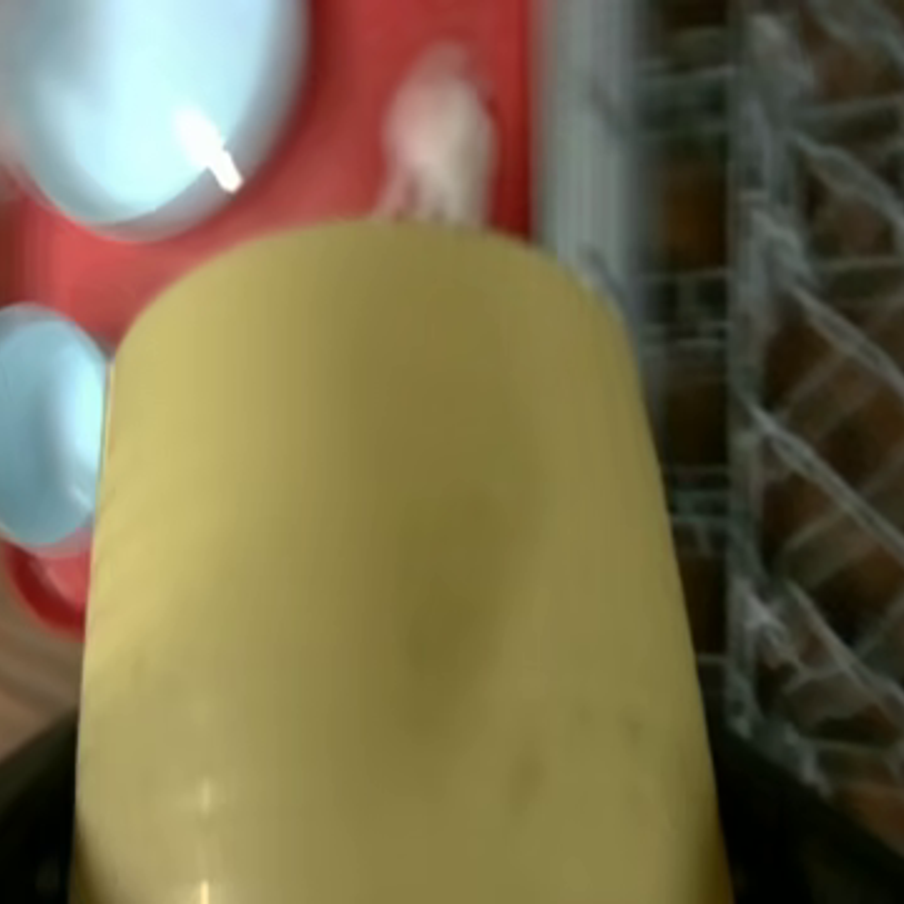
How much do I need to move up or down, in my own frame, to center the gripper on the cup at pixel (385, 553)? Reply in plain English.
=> That's 3 cm up, gripper frame.
